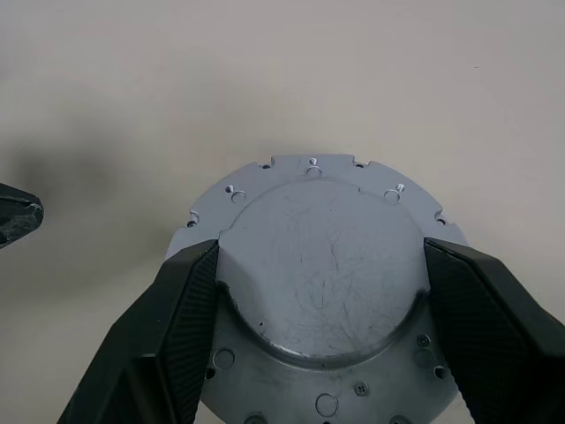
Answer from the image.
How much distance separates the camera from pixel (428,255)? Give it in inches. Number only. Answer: 3.5
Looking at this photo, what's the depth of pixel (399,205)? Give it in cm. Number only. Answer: 9.9
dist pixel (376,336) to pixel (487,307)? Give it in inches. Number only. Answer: 1.0
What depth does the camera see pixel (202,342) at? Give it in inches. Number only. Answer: 3.0
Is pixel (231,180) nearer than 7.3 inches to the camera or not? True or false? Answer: True.
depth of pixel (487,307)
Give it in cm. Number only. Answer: 6.5
